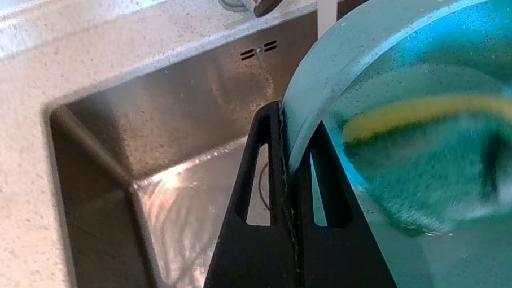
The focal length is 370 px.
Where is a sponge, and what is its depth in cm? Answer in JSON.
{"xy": [455, 155], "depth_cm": 15.7}
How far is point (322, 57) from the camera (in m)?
0.117
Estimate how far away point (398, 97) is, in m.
0.157
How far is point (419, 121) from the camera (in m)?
0.158
